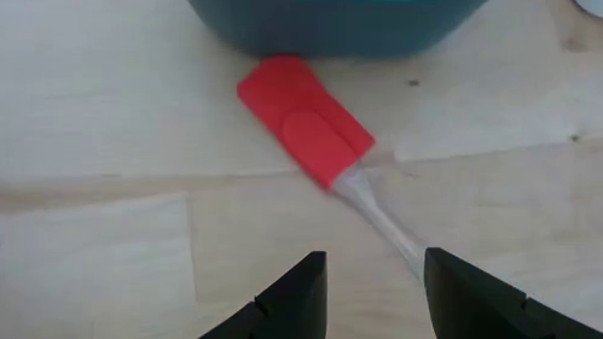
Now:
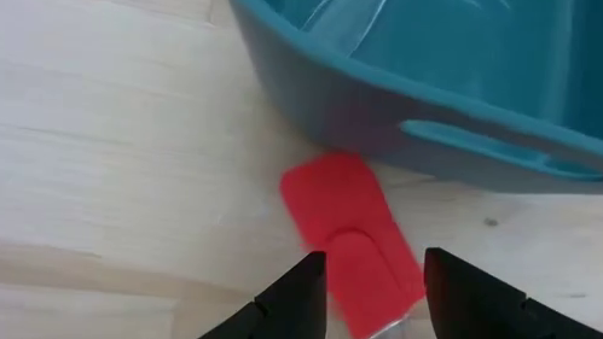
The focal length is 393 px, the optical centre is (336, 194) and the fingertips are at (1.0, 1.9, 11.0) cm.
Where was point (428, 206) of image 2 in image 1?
[358, 82]
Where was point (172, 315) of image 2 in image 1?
[184, 203]
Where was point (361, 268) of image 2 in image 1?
[312, 133]
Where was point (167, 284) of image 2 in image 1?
[172, 182]
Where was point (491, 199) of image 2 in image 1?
[409, 65]
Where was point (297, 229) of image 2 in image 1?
[258, 119]
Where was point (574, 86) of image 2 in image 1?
out of view
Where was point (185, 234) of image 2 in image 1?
[178, 144]
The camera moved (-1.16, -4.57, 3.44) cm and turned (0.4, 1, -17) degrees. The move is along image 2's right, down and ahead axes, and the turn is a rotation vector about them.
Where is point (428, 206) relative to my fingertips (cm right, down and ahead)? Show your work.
Same point in image 1: (358, 82)
Lens distortion: small
With the camera's turn undone = (358, 82) rotated by (-0.4, -1, 17) degrees = (382, 95)
Disparity in y = 95 - 206 = -111 px
Pixels from centre = 95 - 194 = -99 px
Depth = (focal length * move down - pixels from centre * move ahead) / disparity = (393 * (-4.57) - (-99) * 3.44) / (-111) = (-1796.01 - (-340.56)) / (-111) = -1455.45 / (-111) = 13.1 cm
Right of the camera = (x - centre x) * depth / focal length = (428 - 336) * 13.1 / 393 = 3.1 cm
Down from the camera = (y - centre y) * depth / focal length = (206 - 194) * 13.1 / 393 = 0.4 cm
Offset = (right, down, depth) - fingertips = (3.1, 0.4, 13.1) - (1.0, 1.9, 11.0) = (2.1, -1.5, 2.1) cm
Is that point where the fingertips would close? no
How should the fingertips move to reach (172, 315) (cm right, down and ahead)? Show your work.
Same point in image 1: (184, 203)
Lens distortion: small
With the camera's turn undone = (184, 203) rotated by (-0.4, -1, 17) degrees = (180, 160)
Disparity in y = 160 - 315 = -155 px
Pixels from centre = 160 - 194 = -34 px
Depth = (focal length * move down - pixels from centre * move ahead) / disparity = (393 * (-4.57) - (-34) * 3.44) / (-155) = (-1796.01 - (-116.96)) / (-155) = -1679.05 / (-155) = 10.8 cm
Right of the camera = (x - centre x) * depth / focal length = (172 - 336) * 10.8 / 393 = -4.5 cm
Down from the camera = (y - centre y) * depth / focal length = (315 - 194) * 10.8 / 393 = 3.3 cm
Offset = (right, down, depth) - fingertips = (-4.5, 3.3, 10.8) - (1.0, 1.9, 11.0) = (-5.5, 1.4, -0.2) cm
Is that point where the fingertips would close? no
